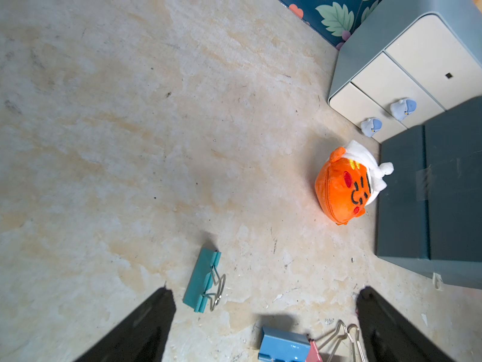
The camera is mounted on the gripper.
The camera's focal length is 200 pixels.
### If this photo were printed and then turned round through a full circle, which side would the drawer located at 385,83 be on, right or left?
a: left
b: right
b

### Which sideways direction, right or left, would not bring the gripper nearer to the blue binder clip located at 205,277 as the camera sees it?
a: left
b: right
b

